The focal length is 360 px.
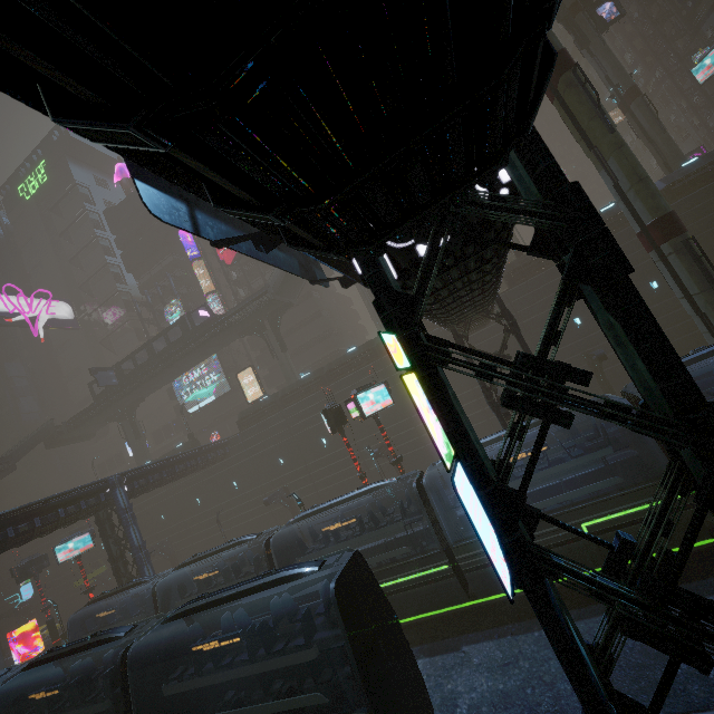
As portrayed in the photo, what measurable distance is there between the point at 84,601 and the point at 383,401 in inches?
2182

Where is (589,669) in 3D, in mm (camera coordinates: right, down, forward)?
(2952, 3972, 4531)

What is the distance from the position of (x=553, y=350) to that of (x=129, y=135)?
5621mm

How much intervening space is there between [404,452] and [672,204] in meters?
27.8

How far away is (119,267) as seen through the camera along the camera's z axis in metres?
68.8

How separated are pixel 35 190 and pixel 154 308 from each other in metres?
43.8

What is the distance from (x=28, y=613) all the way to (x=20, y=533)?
47.2m

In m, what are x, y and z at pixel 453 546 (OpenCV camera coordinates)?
(3.76, 7.37, 13.91)

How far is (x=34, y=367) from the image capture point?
74125mm

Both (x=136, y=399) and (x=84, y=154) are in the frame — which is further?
(x=84, y=154)

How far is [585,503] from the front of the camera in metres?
12.4

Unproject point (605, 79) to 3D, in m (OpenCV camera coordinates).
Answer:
(21.34, -23.83, 30.69)

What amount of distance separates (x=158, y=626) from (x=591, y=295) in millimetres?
16006

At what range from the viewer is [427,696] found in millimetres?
10086

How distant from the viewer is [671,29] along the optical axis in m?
45.8

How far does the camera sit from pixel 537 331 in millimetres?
28938

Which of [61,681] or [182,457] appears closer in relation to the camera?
[61,681]

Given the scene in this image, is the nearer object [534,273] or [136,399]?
[534,273]

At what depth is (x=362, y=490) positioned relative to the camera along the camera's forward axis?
16359mm

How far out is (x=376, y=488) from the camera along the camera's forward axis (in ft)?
52.7

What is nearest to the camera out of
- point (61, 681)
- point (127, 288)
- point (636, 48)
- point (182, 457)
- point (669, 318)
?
point (61, 681)

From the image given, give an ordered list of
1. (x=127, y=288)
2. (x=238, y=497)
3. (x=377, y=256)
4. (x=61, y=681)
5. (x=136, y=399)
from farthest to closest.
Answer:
(x=127, y=288) > (x=136, y=399) > (x=238, y=497) > (x=61, y=681) > (x=377, y=256)

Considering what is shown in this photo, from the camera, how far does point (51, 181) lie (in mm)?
71250
